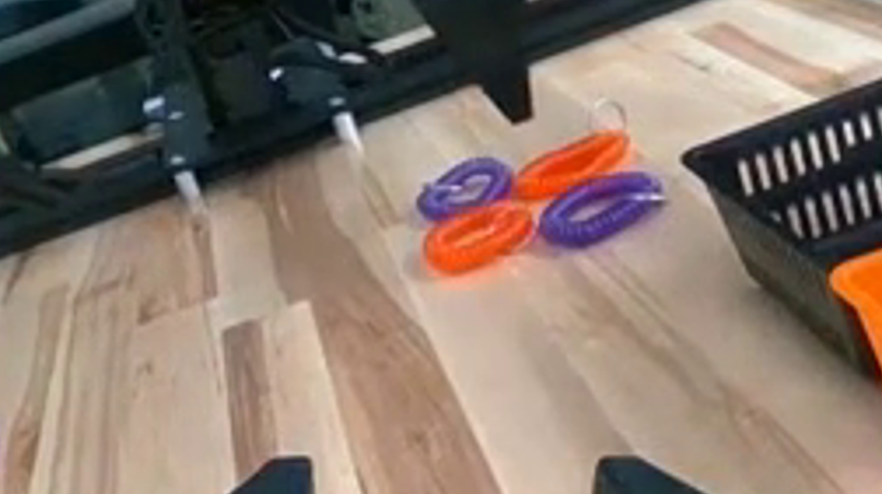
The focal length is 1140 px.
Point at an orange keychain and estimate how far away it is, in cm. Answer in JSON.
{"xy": [488, 232], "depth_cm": 53.2}
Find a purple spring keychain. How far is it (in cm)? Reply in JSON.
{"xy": [603, 204], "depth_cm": 52.3}
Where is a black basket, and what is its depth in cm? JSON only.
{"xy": [820, 176], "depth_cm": 41.8}
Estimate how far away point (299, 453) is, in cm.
42.6
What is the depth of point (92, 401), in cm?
51.8
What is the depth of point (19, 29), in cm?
112.5
